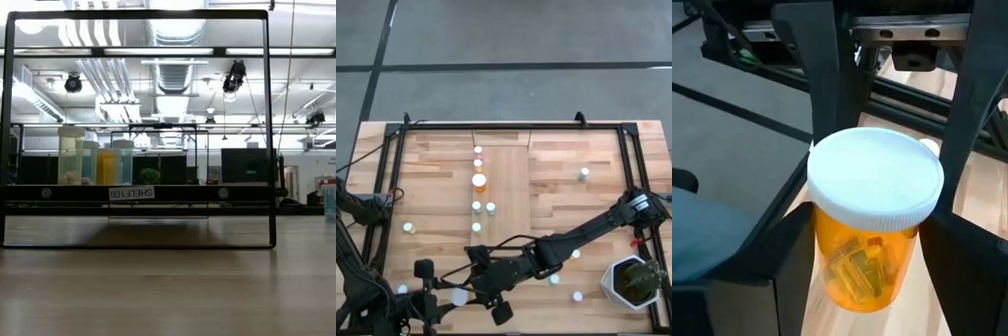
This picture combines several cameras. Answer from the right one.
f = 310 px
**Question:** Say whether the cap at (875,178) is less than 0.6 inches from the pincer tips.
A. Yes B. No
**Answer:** B

